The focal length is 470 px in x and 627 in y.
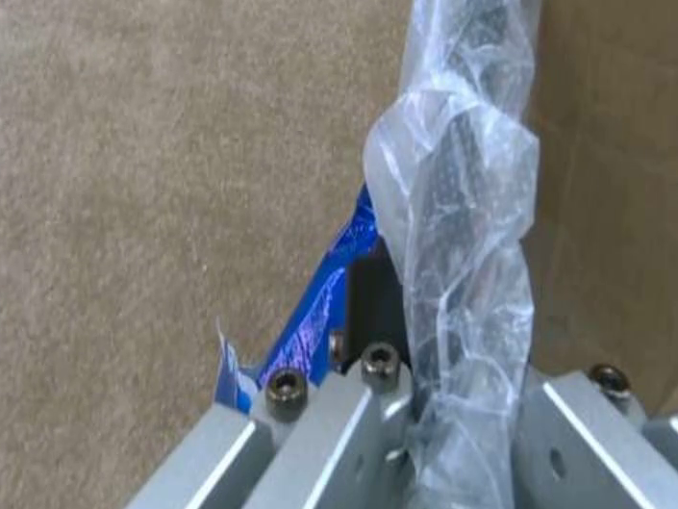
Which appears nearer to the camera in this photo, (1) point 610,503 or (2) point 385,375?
(1) point 610,503

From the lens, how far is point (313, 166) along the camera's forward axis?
462 millimetres

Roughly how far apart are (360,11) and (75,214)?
12.94 inches

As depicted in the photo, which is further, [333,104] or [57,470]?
[333,104]

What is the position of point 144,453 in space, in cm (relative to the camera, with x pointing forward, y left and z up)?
(37.6, 15.1, -11.7)

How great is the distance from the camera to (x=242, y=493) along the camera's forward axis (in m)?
0.08

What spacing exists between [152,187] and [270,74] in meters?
0.15

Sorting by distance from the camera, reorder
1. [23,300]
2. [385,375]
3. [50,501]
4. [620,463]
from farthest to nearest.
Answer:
[23,300] → [50,501] → [385,375] → [620,463]

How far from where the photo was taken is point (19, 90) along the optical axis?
46.2 cm

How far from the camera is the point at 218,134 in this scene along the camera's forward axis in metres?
0.46

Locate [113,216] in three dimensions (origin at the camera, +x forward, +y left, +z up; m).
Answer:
(0.432, 0.201, 0.026)

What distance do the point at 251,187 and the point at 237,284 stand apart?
0.243ft

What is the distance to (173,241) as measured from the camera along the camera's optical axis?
0.43 m

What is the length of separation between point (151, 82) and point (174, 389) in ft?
0.77

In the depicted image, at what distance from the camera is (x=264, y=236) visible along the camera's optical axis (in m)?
0.44

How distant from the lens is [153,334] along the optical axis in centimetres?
40.3

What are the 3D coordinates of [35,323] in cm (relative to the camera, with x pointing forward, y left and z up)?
(39.9, 25.0, -4.3)

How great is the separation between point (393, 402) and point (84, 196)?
1.378 feet

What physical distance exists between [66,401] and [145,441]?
6.8 centimetres

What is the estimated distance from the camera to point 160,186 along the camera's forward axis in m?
0.44

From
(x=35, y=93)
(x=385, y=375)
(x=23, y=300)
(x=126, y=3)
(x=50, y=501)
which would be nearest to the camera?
(x=385, y=375)

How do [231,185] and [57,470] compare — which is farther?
[231,185]

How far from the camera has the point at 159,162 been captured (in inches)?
17.75
